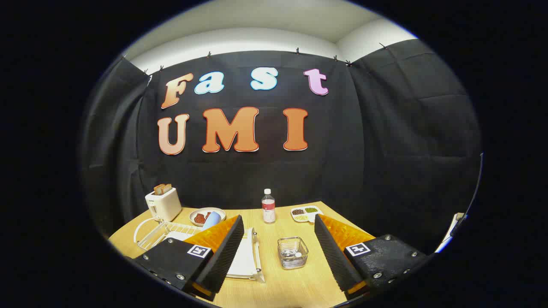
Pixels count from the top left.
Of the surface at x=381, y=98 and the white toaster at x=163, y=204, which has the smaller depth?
the white toaster at x=163, y=204
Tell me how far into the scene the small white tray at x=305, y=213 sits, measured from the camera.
about 0.610 m
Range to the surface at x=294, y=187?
about 0.829 m
